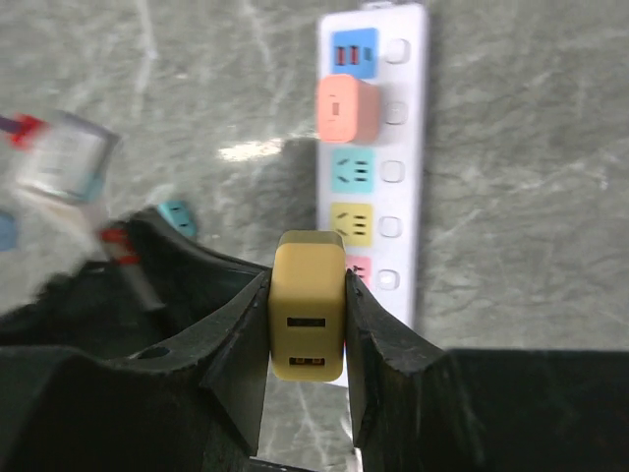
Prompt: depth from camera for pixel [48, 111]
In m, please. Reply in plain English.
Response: The z-distance from the camera to pixel [48, 111] is 0.44 metres.

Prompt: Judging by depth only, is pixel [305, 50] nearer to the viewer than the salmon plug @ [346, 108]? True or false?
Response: false

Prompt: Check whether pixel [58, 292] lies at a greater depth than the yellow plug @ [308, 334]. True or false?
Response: true

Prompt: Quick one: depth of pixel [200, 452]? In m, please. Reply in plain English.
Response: Pixel [200, 452] sits 0.06 metres from the camera.

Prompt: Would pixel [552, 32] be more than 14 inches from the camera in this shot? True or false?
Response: false

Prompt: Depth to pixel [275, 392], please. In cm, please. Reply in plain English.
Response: Measured from the camera, pixel [275, 392] is 40 centimetres away.

